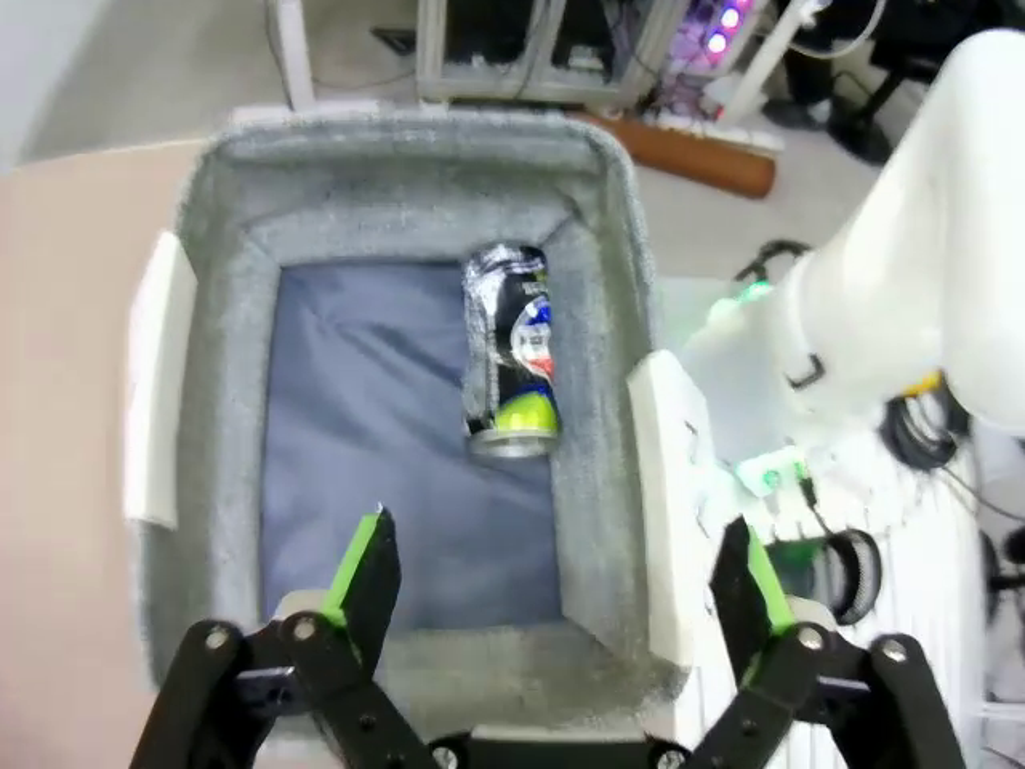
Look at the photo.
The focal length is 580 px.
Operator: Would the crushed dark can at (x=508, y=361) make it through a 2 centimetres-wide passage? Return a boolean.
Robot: false
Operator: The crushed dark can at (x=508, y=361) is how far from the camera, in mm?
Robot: 293 millimetres
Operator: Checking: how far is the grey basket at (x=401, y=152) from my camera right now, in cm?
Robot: 28.7 centimetres
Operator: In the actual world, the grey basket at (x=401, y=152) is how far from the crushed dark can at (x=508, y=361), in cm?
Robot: 12.5 centimetres
